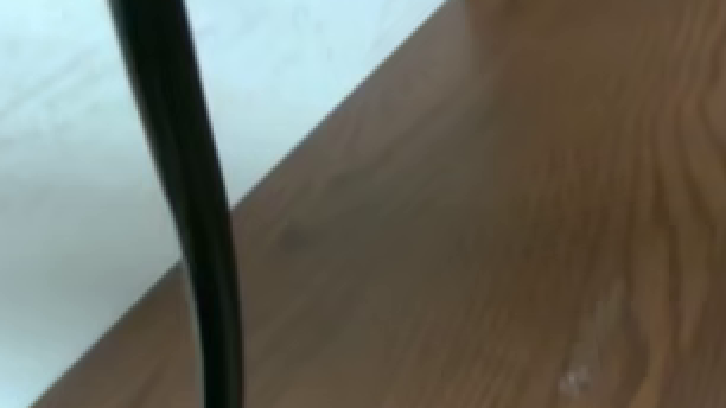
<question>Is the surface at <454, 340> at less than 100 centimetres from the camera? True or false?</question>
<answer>true</answer>
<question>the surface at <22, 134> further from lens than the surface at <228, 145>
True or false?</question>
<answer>false</answer>
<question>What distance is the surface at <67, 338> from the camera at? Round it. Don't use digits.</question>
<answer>forty-nine centimetres</answer>
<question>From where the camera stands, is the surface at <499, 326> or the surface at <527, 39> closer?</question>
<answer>the surface at <499, 326></answer>
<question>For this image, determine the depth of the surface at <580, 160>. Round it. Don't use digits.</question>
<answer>fifty-four centimetres</answer>
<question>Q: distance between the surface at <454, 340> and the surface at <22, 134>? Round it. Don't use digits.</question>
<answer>twenty-eight centimetres</answer>
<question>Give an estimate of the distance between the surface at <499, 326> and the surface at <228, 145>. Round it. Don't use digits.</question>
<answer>twenty-seven centimetres</answer>
